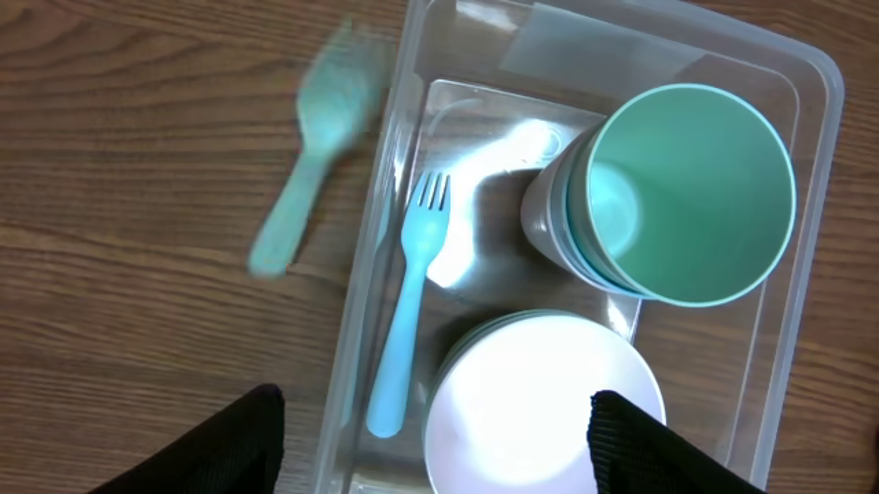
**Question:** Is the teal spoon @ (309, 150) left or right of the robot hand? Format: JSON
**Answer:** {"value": "left"}

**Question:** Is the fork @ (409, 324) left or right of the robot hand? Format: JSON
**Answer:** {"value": "left"}

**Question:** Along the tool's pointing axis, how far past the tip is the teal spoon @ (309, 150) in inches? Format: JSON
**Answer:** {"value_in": 8}

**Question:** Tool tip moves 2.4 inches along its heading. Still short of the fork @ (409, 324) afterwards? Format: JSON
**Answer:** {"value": true}

